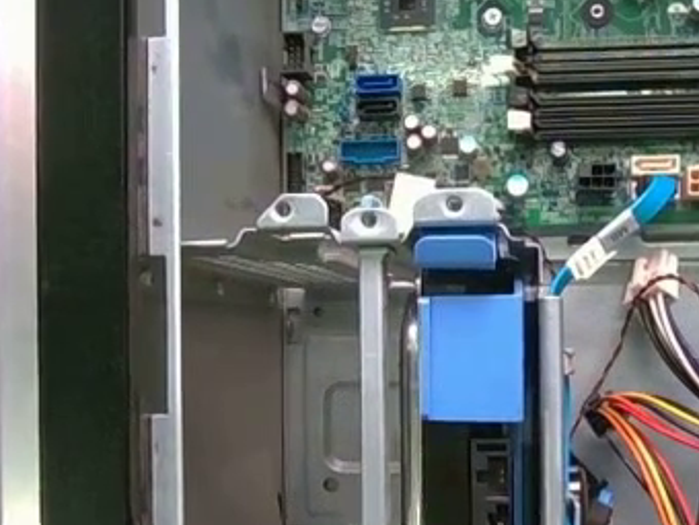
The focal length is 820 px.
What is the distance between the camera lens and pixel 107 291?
166 mm

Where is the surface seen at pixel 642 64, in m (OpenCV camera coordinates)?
(0.108, -0.073, 0.297)

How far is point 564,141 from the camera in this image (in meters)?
0.301

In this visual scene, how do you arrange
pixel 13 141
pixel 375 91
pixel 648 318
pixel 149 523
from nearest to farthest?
pixel 149 523 < pixel 648 318 < pixel 375 91 < pixel 13 141

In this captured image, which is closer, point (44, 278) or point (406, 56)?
point (44, 278)

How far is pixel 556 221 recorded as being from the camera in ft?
0.998

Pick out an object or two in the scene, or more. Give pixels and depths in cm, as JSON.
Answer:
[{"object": "disk", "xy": [469, 521], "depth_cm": 16.8}]

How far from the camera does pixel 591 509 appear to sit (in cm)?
28.3

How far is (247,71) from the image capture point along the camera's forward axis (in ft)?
0.973

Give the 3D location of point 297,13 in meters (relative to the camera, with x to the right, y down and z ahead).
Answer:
(-0.019, -0.096, 0.330)

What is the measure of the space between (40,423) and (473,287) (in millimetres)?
92

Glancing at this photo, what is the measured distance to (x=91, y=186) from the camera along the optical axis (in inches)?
6.64

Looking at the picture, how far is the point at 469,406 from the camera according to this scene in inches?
6.52

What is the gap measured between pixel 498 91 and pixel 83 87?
0.179 m

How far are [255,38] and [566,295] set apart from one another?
0.149 m

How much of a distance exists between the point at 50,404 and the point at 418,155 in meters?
0.184

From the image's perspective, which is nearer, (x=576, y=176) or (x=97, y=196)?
(x=97, y=196)

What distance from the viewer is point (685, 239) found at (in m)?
0.297
